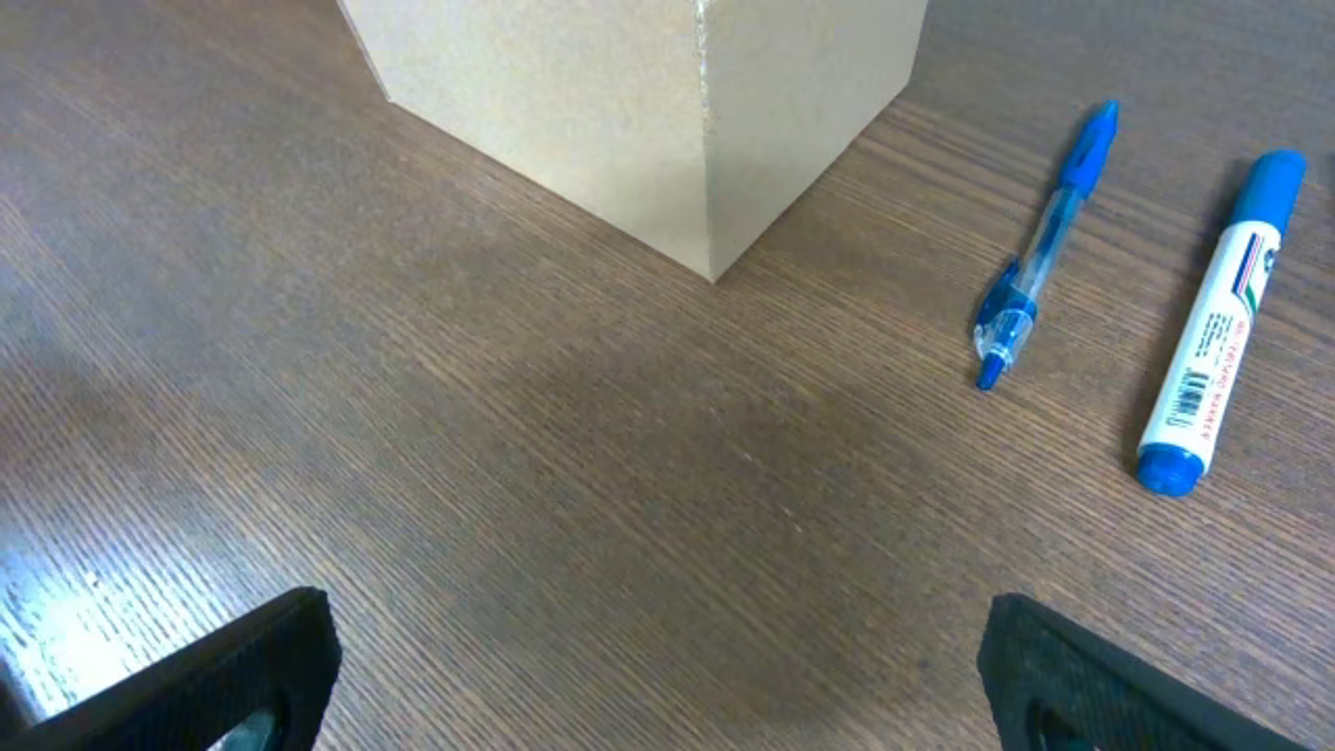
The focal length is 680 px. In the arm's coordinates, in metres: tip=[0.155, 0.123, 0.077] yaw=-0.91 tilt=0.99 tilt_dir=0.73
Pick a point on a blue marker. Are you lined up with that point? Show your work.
Blue marker: at (1179, 439)
Going straight down, the gripper lands at: (696, 698)
Gap right in the image ~ 0.131 m
Gap up in the image ~ 0.061 m
Image right, in the arm's axes = (cos(yaw), sin(yaw)) = (cos(-0.91), sin(-0.91)) = (0.614, -0.790)
Image up, in the arm's axes = (-sin(yaw), cos(yaw)) = (0.790, 0.614)
Move = gap right * image right + gap up * image up = 0.131 * (0.614, -0.790) + 0.061 * (0.790, 0.614) = (0.129, -0.066) m
New position = tip + move = (0.155, 0.123) + (0.129, -0.066) = (0.284, 0.057) m
Length of the move = sqrt(0.129**2 + (-0.066)**2) = 0.145 m
Lined up (within 0.02 m)? 0.145 >= 0.02, so no
